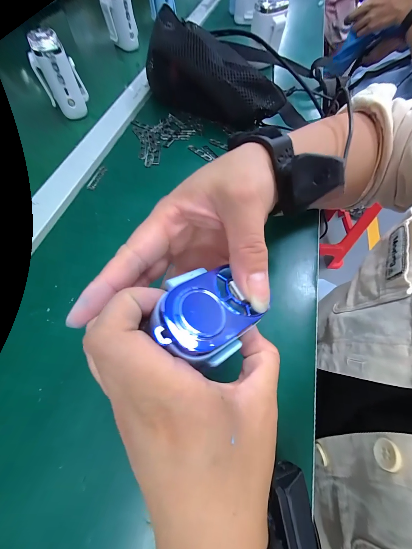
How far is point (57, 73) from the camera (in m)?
0.301
